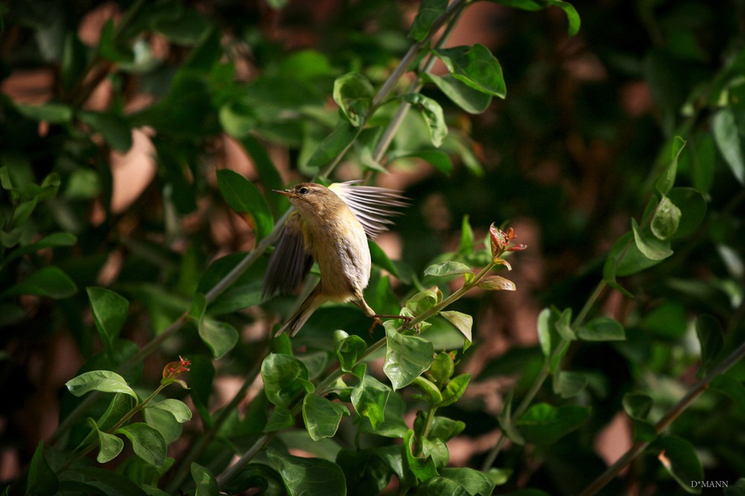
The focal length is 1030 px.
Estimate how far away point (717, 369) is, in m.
0.607
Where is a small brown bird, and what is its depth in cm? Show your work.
Location: (328, 243)
Endpoints: (276, 333), (363, 187)
Apparent size = √((363 - 276)² + (333 - 187)²) = 170 px
Physical size ≈ 9.3 cm
Distance from the camera = focal length × physical size / apparent size = 1030 × 9.3 / 170 = 56.3 cm
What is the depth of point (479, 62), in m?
0.557
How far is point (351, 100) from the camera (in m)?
0.574
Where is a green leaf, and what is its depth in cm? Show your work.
Location: (550, 422)
Endpoints: (520, 430), (589, 412)
Apparent size = √((589 - 520)² + (430 - 412)²) = 71 px
Physical size ≈ 4.2 cm
Distance from the camera = focal length × physical size / apparent size = 1030 × 4.2 / 71 = 60.9 cm
